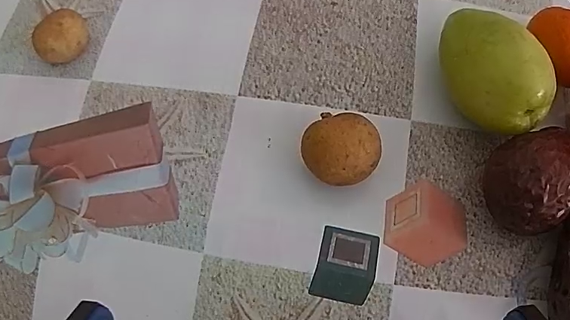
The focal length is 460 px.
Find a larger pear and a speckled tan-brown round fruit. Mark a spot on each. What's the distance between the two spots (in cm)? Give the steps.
Larger pear: pixel (498, 72), depth ≈ 13.9 cm
Speckled tan-brown round fruit: pixel (339, 147), depth ≈ 14.5 cm
Gap across the image ≈ 5.8 cm
Depth gap = 14.5 − 13.9 = 0.6 cm
Total distance = √(gap across the image² + depth gap²) = √(5.8² + 0.6²) = 5.8 cm
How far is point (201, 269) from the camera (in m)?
0.157
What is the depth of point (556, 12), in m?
0.152
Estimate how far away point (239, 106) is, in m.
0.175
